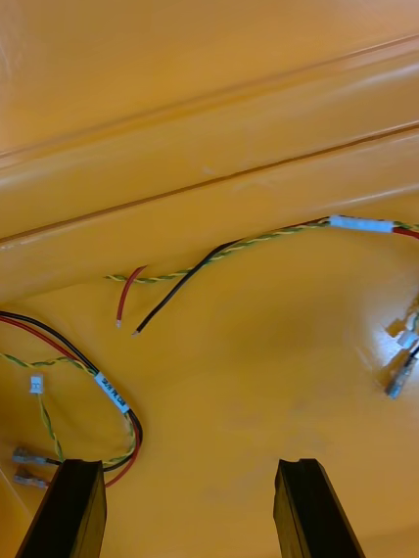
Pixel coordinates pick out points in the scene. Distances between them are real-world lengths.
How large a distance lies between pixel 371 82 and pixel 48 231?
0.081m

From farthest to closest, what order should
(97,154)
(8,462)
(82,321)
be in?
1. (8,462)
2. (82,321)
3. (97,154)

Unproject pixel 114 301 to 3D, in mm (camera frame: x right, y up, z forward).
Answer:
(-42, -10, 168)

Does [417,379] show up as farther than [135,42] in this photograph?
Yes

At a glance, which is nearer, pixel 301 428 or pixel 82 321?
pixel 82 321

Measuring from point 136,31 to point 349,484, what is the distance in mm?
246

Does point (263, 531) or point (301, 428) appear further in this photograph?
point (263, 531)

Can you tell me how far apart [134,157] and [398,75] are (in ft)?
0.199

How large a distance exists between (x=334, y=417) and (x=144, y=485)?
4.32 inches

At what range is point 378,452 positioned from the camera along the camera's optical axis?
21.5cm

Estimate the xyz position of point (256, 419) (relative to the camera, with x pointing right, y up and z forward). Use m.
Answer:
(0.024, -0.072, 0.199)

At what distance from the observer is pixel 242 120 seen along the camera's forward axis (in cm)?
8.6

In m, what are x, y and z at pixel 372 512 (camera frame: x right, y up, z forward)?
(0.098, -0.141, 0.233)

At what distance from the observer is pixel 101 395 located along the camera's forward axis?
0.610 ft

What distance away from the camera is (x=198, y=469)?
0.209 m

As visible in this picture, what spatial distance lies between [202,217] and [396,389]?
0.497ft

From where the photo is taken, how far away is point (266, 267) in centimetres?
16.9

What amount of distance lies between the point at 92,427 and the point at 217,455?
2.69 inches

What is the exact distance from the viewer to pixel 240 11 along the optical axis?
131 millimetres

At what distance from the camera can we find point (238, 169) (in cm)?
9.0

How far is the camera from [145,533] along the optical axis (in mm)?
225

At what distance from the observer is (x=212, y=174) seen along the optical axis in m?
0.090

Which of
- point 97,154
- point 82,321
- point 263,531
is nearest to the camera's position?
point 97,154
